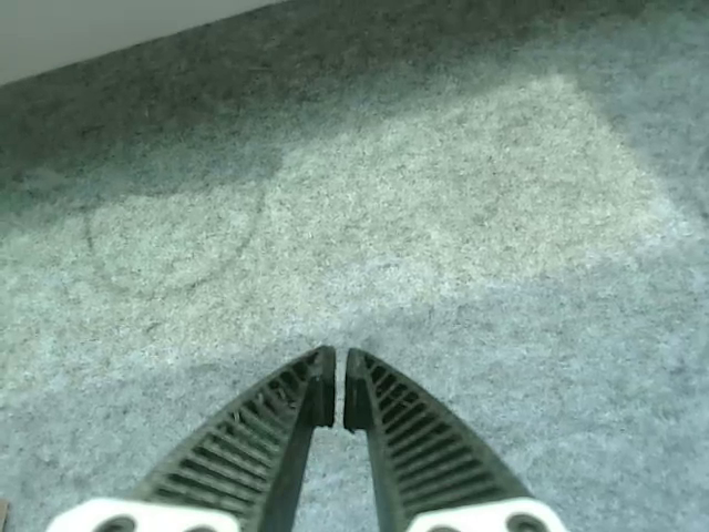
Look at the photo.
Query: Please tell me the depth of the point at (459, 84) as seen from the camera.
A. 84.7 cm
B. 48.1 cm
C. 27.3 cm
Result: C
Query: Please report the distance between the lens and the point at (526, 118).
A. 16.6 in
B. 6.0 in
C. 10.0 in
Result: C
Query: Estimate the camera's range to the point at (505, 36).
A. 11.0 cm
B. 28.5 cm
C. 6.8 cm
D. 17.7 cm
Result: B
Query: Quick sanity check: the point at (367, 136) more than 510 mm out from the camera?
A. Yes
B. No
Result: B
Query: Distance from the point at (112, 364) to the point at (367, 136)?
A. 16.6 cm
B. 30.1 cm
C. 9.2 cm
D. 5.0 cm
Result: A
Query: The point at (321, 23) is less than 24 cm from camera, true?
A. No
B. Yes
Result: A
